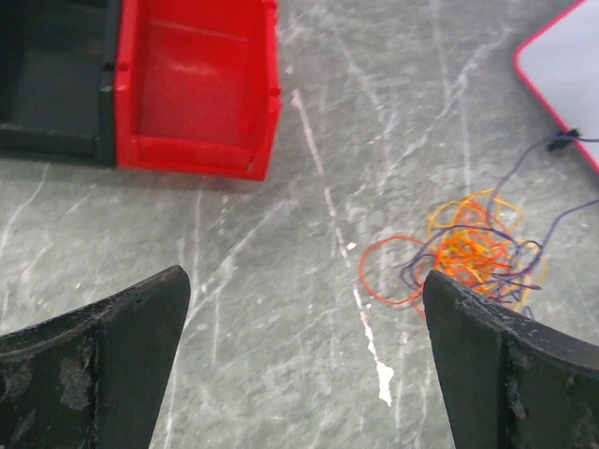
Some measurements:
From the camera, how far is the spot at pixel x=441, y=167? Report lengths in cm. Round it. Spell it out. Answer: forty-six centimetres
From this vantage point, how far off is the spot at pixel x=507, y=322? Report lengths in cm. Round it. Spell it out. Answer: nine centimetres
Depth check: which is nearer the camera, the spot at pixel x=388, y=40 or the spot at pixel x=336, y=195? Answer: the spot at pixel x=336, y=195
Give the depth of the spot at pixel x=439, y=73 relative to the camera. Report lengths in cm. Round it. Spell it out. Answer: fifty centimetres
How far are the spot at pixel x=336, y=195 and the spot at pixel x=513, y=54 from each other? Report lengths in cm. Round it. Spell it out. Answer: thirty-seven centimetres
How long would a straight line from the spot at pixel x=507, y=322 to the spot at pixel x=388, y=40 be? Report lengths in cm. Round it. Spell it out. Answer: forty-seven centimetres
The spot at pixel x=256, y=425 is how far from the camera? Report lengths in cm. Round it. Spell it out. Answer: thirty-three centimetres
